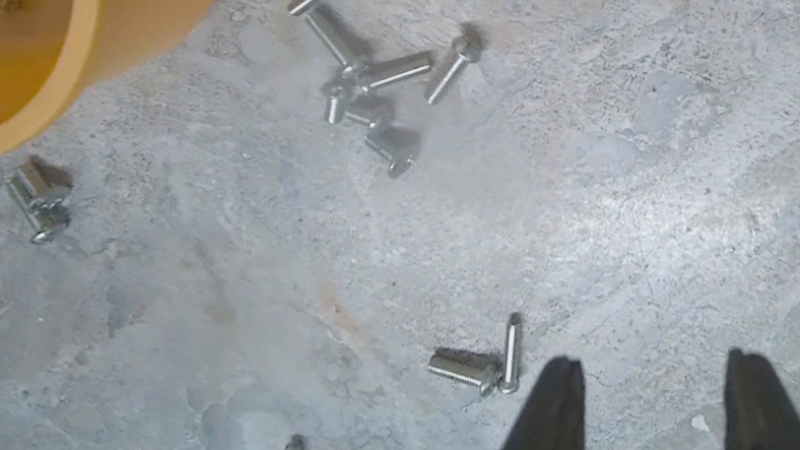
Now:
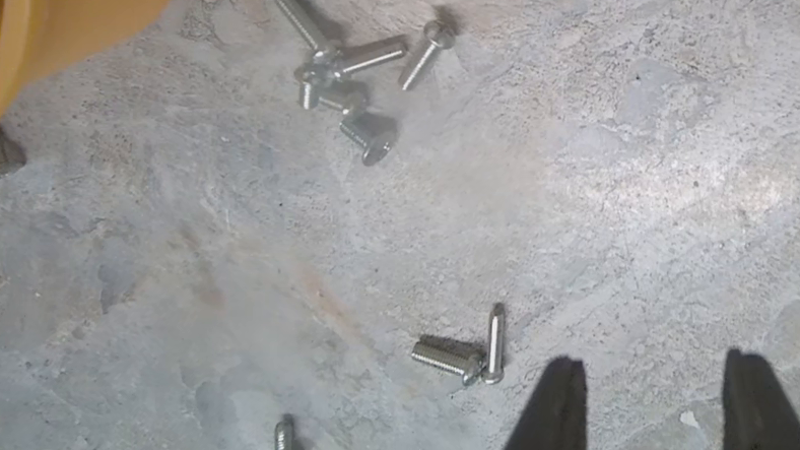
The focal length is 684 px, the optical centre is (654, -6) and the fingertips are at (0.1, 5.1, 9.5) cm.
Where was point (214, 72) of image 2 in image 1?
[239, 89]
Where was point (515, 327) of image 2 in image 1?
[531, 337]
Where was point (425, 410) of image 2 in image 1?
[439, 425]
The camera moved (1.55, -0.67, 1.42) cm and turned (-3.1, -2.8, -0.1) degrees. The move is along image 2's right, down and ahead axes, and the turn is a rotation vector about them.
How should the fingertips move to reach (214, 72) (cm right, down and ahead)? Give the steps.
In image 1: (239, 89)
Lens distortion: small
Corrected for the turn = (239, 89) rotated by (3.1, 2.8, 0.1) degrees = (286, 49)
Disparity in x = 286 - 214 = 72 px
Pixels from centre = 286 - 654 = -368 px
Depth = (focal length · move right - pixels from centre · move ahead) / disparity = (684 · 1.55 - (-368) · 1.42) / 72 = (1060.2 - (-522.56)) / 72 = 1582.76 / 72 = 22.0 cm
Right of the camera ≈ -14.2 cm
Down from the camera ≈ 2.3 cm
From the fingertips = (right, down, depth) - fingertips = (-14.2, 2.3, 22.0) - (0.1, 5.1, 9.5) = (-14.3, -2.8, 12.5) cm
Between the fingers? no
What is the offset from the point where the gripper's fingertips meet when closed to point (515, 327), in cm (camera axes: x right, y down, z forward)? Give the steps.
In image 1: (531, 337)
Lens distortion: small
Corrected for the turn = (531, 337) rotated by (3.1, 2.8, 0.1) degrees = (567, 289)
Disparity in x = 567 - 515 = 52 px
Pixels from centre = 567 - 654 = -87 px
Depth = (focal length · move right - pixels from centre · move ahead) / disparity = (684 · 1.55 - (-87) · 1.42) / 52 = (1060.2 - (-123.54)) / 52 = 1183.74 / 52 = 22.8 cm
Right of the camera ≈ -4.6 cm
Down from the camera ≈ 10.3 cm
From the fingertips = (right, down, depth) - fingertips = (-4.6, 10.3, 22.8) - (0.1, 5.1, 9.5) = (-4.7, 5.2, 13.3) cm
Between the fingers? no
